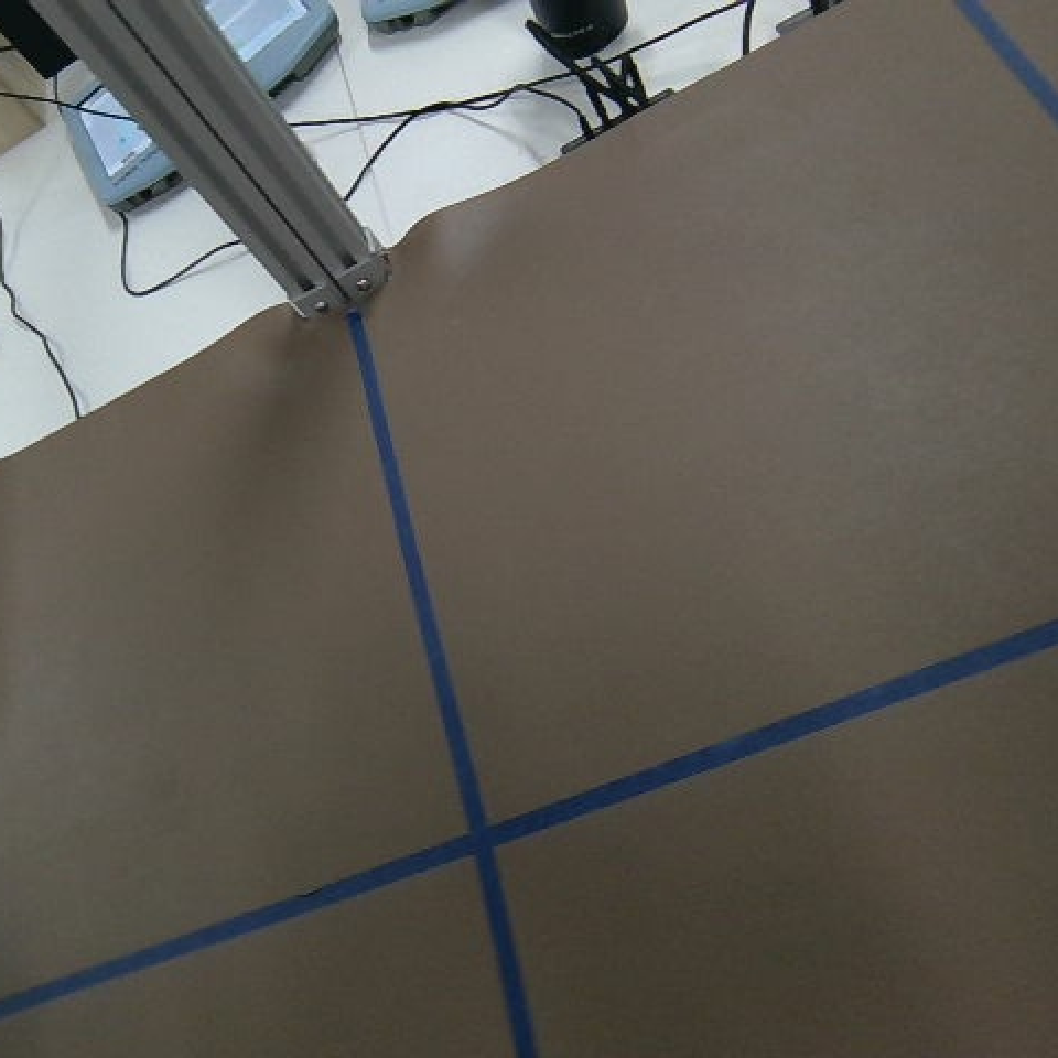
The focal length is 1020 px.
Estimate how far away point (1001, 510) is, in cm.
45.0
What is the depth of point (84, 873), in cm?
58.6
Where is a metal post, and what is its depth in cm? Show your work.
Position in the image: (166, 60)
Edge pixels: (179, 167), (264, 93)
Size in pixels = sqrt((264 - 179)**2 + (167 - 93)**2) = 113 px
Physical size ~ 6.3 cm
Distance = focal length * physical size / size in pixels = 1020 * 6.3 / 113 = 56.9 cm
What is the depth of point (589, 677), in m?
0.502
